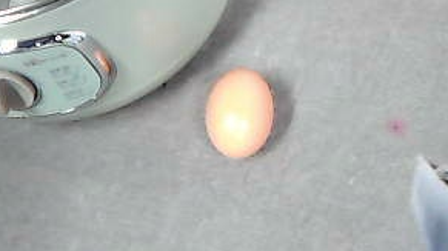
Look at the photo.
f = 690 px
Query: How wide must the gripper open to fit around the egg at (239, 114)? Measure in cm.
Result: Best guess: 4 centimetres.
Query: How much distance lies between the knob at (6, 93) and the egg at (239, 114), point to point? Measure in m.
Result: About 0.14 metres, straight-line.
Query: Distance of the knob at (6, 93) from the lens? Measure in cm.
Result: Close to 41 centimetres.
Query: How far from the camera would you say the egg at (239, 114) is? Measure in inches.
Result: It's 17 inches away.
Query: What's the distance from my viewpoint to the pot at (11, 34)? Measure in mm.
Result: Around 382 millimetres.
